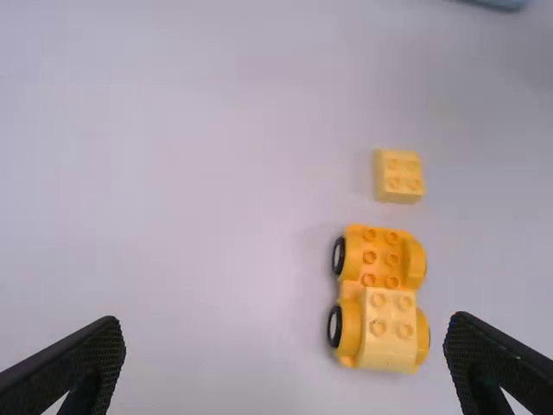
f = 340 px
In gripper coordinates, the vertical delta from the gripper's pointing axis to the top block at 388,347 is 8.3 cm down.
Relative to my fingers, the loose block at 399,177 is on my right.
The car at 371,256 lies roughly 14.6 cm from the fingertips.
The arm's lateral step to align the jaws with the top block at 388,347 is 6.0 cm right.
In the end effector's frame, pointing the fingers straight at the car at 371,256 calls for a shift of 5.9 cm right and 5.6 cm down.
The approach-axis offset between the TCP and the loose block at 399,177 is 17.6 cm.
